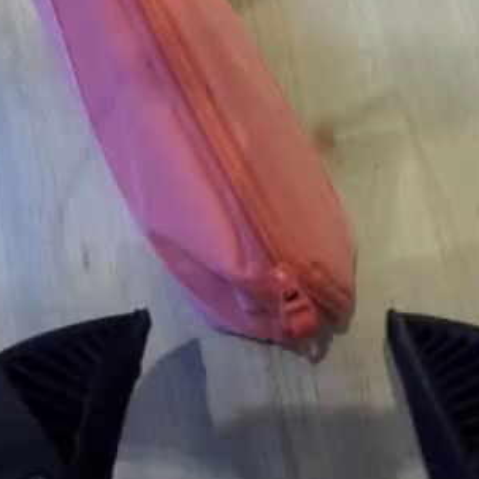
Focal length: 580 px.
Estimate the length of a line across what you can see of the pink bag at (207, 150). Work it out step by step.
Physical size ≈ 8.0 cm
Opposite edges: (122, 194), (291, 109)
Size in pixels = √((291 - 122)² + (194 - 109)²) = 189 px
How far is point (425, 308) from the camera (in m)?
0.266
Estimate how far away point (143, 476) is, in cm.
26.8
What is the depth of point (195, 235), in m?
0.207
